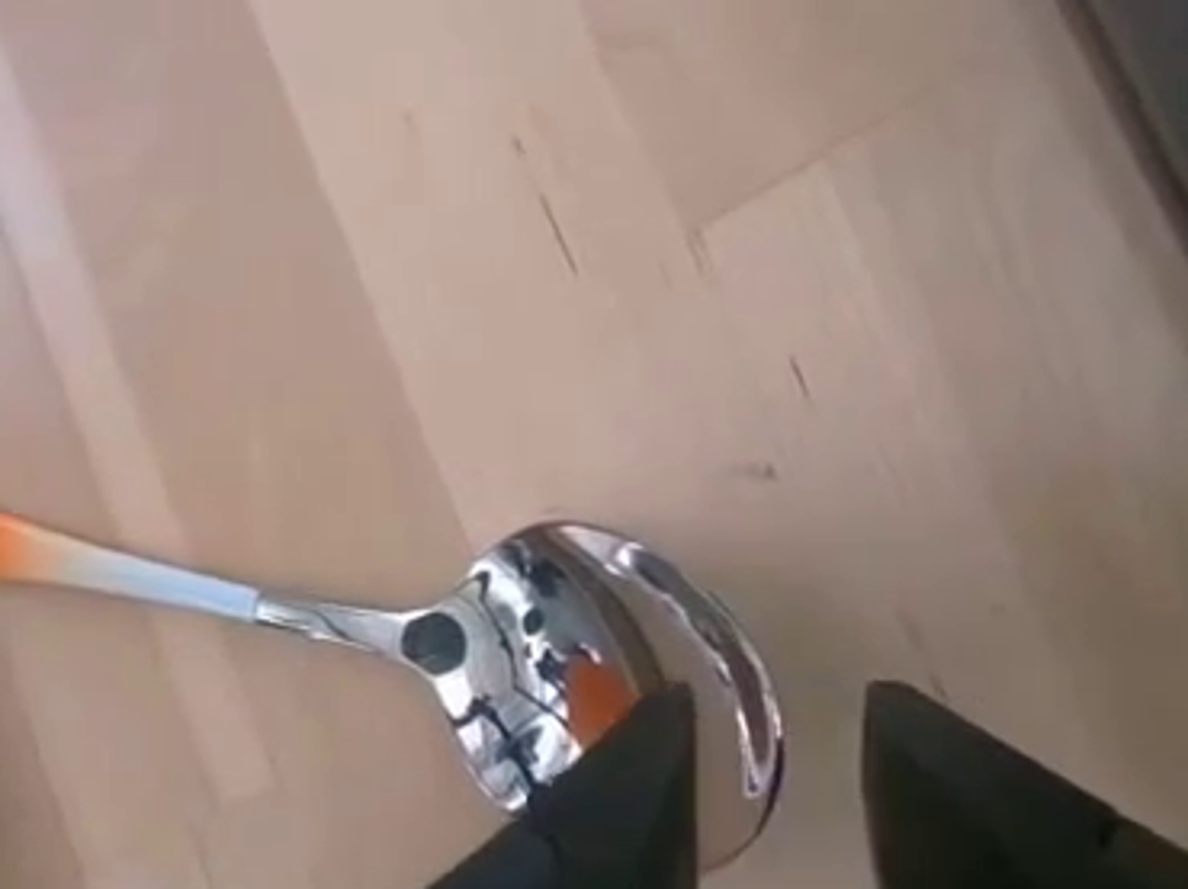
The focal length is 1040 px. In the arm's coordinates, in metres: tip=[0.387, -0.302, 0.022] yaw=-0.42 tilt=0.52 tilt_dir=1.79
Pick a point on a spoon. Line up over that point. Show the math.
Spoon: pixel (557, 637)
Spot straight below the gripper: (829, 731)
Offset right in the picture ≈ -0.029 m
Offset up in the picture ≈ 0.012 m
Picture right, in the arm's axes = (cos(yaw), sin(yaw)) = (cos(-0.42), sin(-0.42)) = (0.913, -0.408)
Picture up, in the arm's axes = (-sin(yaw), cos(yaw)) = (0.408, 0.913)
Move = offset right × picture right + offset up × picture up = -0.029 × (0.913, -0.408) + 0.012 × (0.408, 0.913) = (-0.022, 0.023) m
Target = tip + move = (0.387, -0.302) + (-0.022, 0.023) = (0.365, -0.279) m
Length of the move = √((-0.022)² + 0.023²) = 0.032 m
Lined up already (within 0.02 m)? 0.032 ≥ 0.02, so no
